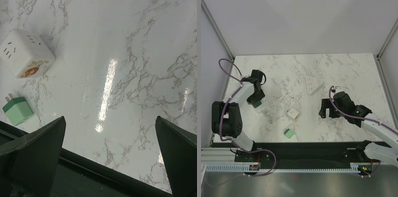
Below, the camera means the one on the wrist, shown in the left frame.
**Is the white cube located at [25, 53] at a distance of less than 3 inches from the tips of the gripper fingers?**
No.

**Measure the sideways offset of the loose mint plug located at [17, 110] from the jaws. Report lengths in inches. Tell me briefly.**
Roughly 6.9 inches left.

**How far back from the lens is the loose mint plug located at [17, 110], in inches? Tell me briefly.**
11.9 inches, roughly.

